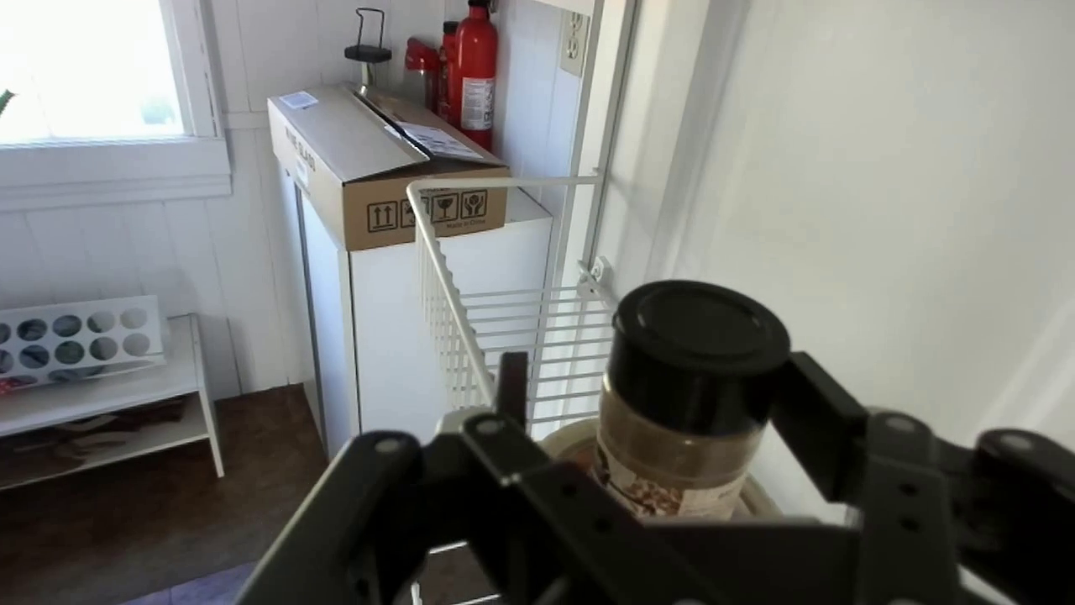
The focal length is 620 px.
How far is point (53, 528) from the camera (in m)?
1.29
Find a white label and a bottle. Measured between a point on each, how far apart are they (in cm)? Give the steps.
White label: pixel (475, 114), depth ~ 123.5 cm
Bottle: pixel (700, 341), depth ~ 14.7 cm
Gap across the image ~ 43.0 cm
Depth gap = 123.5 - 14.7 = 108.8 cm
Straight-line distance = sqrt(gap across the image**2 + depth gap**2) = sqrt(43.0**2 + 108.8**2) = 117.0 cm
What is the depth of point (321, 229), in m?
1.01
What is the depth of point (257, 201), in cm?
138.1
